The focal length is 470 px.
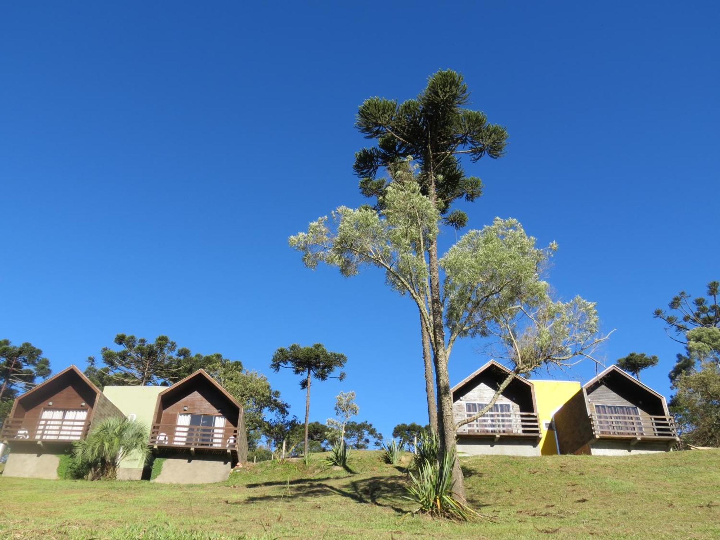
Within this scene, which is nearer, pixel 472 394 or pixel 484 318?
pixel 484 318

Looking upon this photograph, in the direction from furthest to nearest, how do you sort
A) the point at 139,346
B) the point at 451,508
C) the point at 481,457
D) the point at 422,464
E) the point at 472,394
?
1. the point at 139,346
2. the point at 472,394
3. the point at 481,457
4. the point at 422,464
5. the point at 451,508

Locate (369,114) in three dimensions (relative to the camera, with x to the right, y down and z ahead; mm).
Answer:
(388, -6570, 20062)

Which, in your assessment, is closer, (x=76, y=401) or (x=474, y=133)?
(x=474, y=133)

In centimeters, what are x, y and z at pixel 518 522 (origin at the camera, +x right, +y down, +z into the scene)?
(426, 676, 1272)

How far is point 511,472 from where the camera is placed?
807 inches

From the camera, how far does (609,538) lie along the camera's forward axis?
1033 cm

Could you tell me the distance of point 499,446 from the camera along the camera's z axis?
27.7m

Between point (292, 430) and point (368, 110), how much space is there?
132 ft

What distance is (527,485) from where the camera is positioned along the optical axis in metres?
18.2

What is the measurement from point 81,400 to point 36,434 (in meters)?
2.79

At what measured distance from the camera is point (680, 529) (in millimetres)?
10906

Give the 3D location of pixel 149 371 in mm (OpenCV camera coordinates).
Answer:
(-21611, 10445, 48719)

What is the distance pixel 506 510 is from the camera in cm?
1465

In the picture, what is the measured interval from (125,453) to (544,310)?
73.6ft

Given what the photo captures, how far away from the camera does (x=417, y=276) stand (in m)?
17.1

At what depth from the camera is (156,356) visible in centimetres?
4788

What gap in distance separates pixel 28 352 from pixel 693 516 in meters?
54.5

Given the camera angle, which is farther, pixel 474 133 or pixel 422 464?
pixel 474 133

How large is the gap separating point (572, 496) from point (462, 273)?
27.5 feet

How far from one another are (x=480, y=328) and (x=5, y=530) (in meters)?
14.4

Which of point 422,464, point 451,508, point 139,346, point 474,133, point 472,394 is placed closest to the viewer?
point 451,508

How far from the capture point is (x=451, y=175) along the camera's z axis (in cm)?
2200
